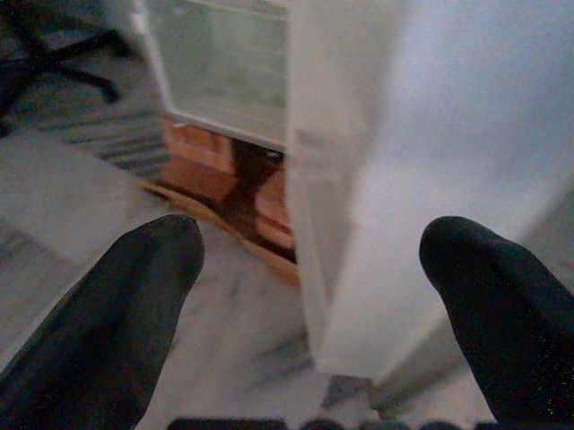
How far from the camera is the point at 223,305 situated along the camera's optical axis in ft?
2.652

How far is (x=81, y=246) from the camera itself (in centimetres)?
89.4

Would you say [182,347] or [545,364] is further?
[182,347]

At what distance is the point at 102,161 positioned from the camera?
1048 millimetres

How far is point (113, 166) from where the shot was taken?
1.037m

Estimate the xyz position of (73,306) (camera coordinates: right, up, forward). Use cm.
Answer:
(-3.7, -1.5, 6.1)

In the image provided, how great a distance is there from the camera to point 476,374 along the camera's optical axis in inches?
3.14

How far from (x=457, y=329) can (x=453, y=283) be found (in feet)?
0.036

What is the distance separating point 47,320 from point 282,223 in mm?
708

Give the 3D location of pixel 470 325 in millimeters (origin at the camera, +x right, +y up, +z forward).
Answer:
(41, -25, 82)

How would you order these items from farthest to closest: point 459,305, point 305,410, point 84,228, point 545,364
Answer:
point 84,228 → point 305,410 → point 459,305 → point 545,364

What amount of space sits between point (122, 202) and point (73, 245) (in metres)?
0.156

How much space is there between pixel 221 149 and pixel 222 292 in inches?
13.37

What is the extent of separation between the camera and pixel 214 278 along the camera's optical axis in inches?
33.30

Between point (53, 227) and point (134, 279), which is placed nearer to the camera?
point (134, 279)

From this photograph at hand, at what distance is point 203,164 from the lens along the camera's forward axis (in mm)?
948

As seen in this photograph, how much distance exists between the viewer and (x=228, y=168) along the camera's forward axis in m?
0.923

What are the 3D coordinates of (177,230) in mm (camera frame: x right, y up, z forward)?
(-27, -3, 88)

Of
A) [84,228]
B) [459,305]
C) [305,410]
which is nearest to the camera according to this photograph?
[459,305]

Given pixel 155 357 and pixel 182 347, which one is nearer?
pixel 155 357

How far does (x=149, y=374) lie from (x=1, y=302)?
0.997 metres

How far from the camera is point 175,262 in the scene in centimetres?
8.4
